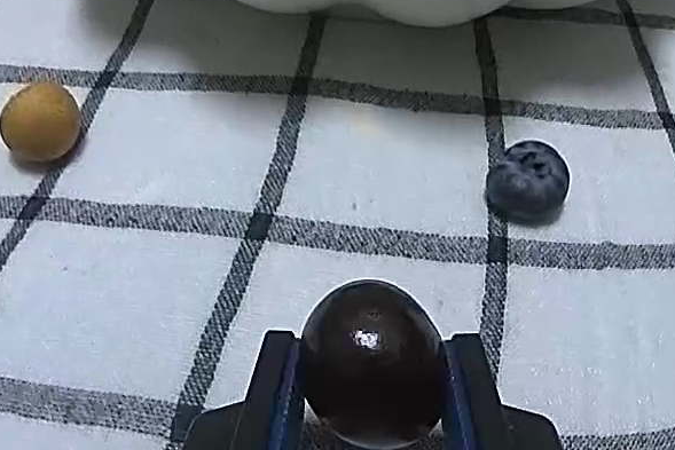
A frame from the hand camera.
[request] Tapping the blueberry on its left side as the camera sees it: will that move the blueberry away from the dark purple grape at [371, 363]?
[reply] Yes.
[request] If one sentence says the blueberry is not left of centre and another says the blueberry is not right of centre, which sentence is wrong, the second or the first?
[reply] The second.
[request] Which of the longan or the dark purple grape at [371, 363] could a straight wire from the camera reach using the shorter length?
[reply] The dark purple grape.
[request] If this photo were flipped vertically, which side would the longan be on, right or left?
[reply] Left.
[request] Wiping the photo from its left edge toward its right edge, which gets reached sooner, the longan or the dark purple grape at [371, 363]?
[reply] The longan.
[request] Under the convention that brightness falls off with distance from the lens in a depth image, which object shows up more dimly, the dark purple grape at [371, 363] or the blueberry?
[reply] The blueberry.
